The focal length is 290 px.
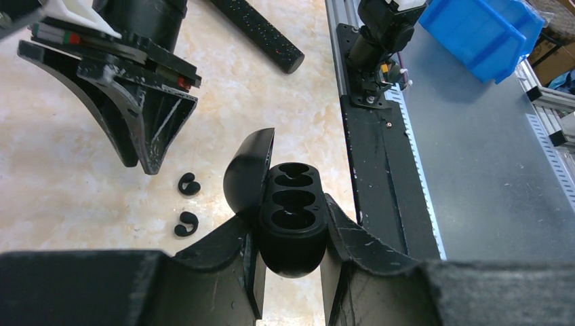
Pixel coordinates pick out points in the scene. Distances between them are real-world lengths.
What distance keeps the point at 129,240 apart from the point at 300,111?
0.283m

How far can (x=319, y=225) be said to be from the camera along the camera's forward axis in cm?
9.5

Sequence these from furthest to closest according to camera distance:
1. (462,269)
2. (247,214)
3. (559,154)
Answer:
(559,154) → (247,214) → (462,269)

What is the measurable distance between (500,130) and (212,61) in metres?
0.574

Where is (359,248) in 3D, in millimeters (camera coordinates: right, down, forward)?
(18, 23, 80)

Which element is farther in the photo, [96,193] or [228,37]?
[228,37]

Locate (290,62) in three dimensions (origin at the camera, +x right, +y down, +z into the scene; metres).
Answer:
(-0.003, -0.154, 0.452)

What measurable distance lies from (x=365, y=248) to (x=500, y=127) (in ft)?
2.195

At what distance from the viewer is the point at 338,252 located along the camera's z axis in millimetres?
75

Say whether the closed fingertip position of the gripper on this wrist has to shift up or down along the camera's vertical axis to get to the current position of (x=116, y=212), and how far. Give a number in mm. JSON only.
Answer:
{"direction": "down", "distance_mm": 33}

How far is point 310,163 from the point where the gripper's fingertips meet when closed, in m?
0.266

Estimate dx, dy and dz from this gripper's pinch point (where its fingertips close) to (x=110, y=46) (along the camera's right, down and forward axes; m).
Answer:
(-0.109, -0.089, 0.024)

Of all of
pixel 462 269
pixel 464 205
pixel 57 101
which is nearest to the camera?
pixel 462 269

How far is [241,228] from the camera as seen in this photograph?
0.096m

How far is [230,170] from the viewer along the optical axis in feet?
0.336

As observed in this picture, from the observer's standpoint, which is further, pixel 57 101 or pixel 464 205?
pixel 464 205

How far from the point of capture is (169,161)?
0.347 meters

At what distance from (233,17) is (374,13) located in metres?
0.218

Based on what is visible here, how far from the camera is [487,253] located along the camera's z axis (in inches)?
17.21

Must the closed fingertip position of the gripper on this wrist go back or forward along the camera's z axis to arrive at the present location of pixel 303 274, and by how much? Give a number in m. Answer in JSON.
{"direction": "back", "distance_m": 0.052}

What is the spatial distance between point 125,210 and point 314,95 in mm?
314

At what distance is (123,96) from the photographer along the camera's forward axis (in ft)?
0.615

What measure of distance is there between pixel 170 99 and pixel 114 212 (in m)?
0.148

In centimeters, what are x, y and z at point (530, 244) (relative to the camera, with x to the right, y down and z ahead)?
(39.1, 13.3, 47.5)

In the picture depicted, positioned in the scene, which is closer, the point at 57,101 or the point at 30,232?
the point at 30,232

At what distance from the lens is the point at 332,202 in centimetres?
12.5

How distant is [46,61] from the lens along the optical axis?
17.8 cm
